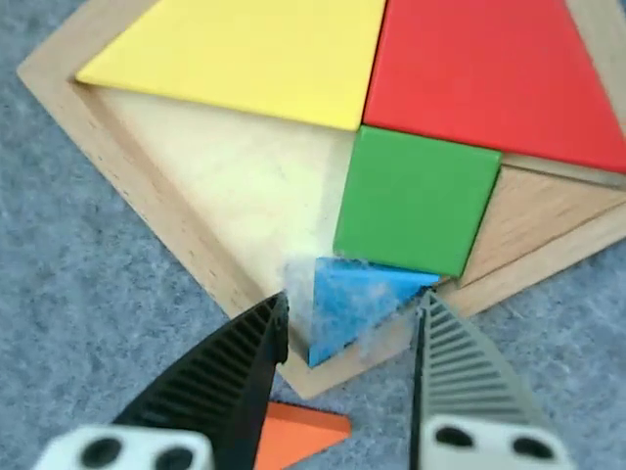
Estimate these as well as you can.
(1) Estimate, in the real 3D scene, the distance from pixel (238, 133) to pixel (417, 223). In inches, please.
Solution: Approximately 2.0 in.
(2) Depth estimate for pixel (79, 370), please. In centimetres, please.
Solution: The camera is 14.1 cm from pixel (79, 370).
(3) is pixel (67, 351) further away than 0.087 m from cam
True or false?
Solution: true
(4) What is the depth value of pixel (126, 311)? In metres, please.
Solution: Its depth is about 0.132 m.
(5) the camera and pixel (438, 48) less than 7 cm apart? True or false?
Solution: false
